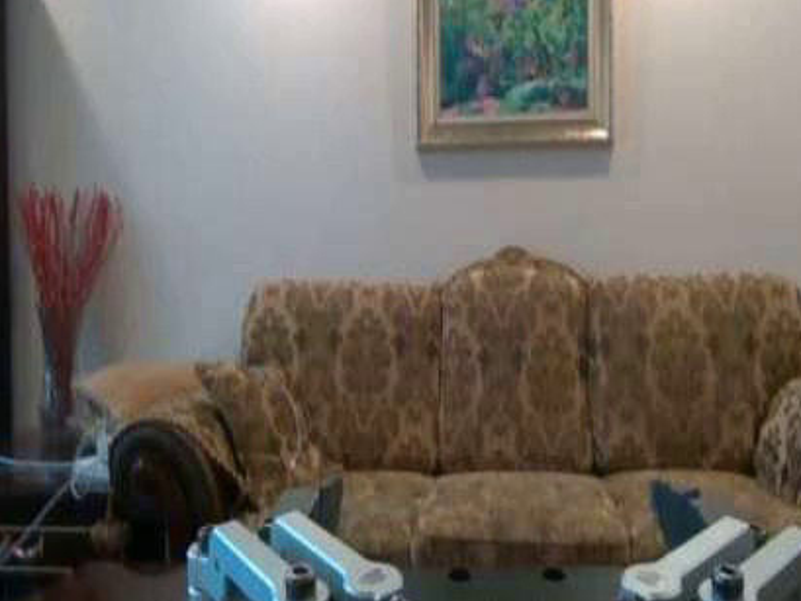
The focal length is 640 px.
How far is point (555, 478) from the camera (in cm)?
204.3
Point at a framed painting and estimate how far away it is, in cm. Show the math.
Location: (516, 38)
Opposite edges: (415, 41), (611, 36)
Apparent span = sqrt((611 - 415)^2 + (41 - 36)^2) = 196 px
True span ≈ 78.7 cm
Distance from the camera = focal length * true span / apparent span = 640 * 78.7 / 196 = 257.0 cm
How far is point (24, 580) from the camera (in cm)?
182.3
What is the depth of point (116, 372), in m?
2.27
